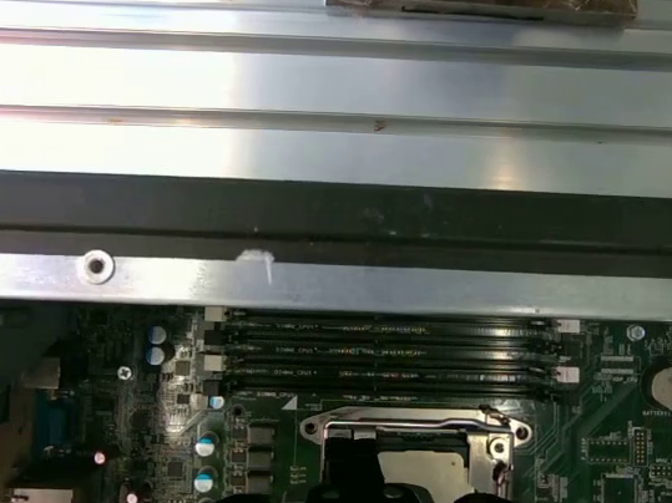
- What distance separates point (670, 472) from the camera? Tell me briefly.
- Measured from the camera, point (670, 472) is 8.7 in away.
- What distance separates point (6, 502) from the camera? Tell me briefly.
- Measured from the camera, point (6, 502) is 6.9 in away.
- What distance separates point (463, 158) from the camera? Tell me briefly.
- Measured from the camera, point (463, 158) is 10.2 in away.
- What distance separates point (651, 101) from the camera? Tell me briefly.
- Measured from the camera, point (651, 101) is 10.5 in away.
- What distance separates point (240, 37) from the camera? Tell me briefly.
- Measured from the camera, point (240, 37) is 10.1 in away.
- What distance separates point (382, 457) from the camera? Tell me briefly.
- Measured from the camera, point (382, 457) is 8.1 in away.
